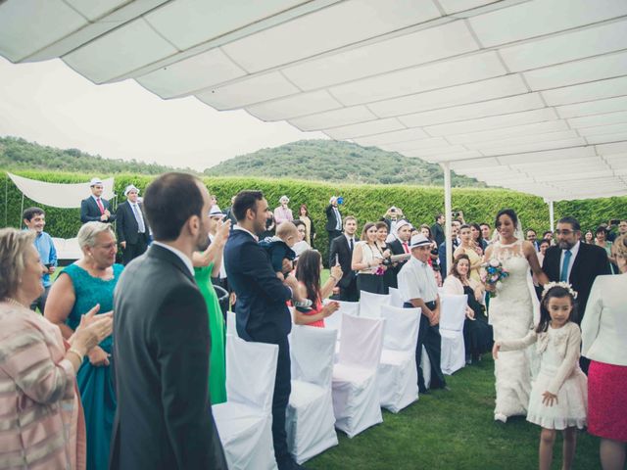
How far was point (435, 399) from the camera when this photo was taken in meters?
5.00

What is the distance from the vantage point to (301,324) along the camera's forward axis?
4.18 meters

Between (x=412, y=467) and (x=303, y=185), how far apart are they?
1548cm

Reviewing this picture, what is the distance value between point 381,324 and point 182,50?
2.79 meters

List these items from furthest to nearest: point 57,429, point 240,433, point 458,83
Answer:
point 458,83
point 240,433
point 57,429

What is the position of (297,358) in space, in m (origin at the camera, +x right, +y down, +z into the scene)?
(-0.14, 1.04, 3.95)

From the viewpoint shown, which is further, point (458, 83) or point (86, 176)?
point (86, 176)

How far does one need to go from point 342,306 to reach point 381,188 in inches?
592

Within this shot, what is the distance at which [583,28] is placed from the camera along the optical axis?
131 inches

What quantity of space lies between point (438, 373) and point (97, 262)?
12.8 ft

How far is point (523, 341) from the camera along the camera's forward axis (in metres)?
3.57

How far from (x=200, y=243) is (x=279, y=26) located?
2.27 meters

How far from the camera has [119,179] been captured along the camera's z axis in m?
17.5

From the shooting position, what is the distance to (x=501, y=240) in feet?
16.4

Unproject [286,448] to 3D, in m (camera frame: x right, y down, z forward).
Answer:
(-0.19, 1.52, 3.34)

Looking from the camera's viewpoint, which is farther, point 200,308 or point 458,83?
point 458,83

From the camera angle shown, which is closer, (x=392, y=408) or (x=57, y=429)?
(x=57, y=429)

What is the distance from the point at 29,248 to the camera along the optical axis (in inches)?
74.8

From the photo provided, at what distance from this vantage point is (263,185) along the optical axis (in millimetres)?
17922

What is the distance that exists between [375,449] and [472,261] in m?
4.19

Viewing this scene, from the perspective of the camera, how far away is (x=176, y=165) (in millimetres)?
76812

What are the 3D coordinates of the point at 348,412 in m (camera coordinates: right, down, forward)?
(0.30, 1.52, 4.02)

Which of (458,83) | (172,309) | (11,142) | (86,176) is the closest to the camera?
(172,309)
